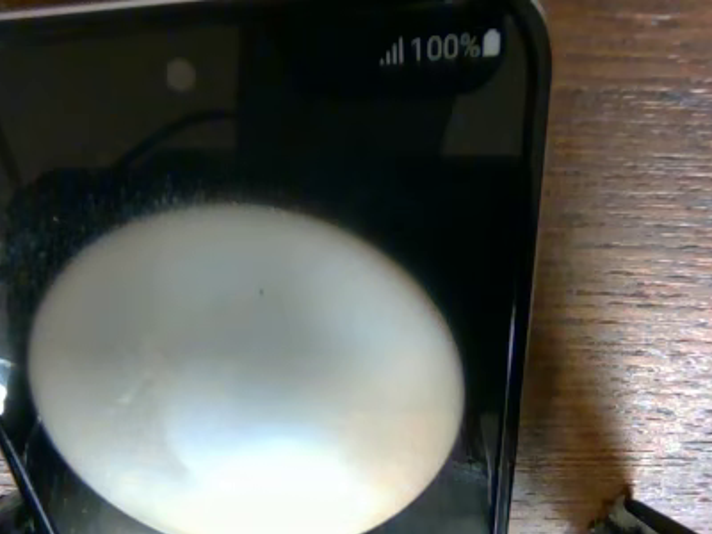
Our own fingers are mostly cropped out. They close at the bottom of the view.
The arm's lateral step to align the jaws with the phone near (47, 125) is 29 millimetres to the left.
